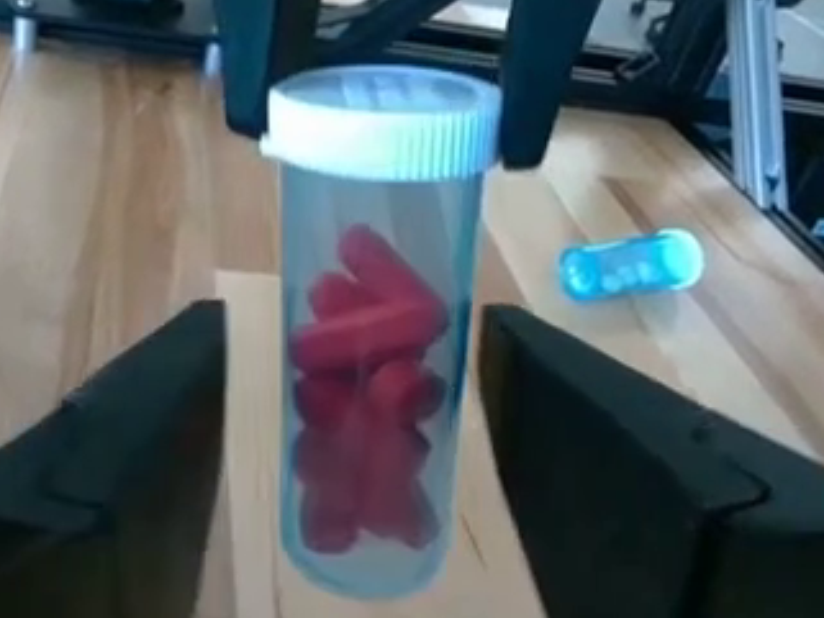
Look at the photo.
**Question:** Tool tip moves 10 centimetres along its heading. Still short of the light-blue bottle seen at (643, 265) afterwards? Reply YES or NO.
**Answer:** YES

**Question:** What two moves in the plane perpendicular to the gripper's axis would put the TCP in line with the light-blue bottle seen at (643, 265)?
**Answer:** The gripper should go 14.3 centimetres to the right and 9.6 centimetres down.

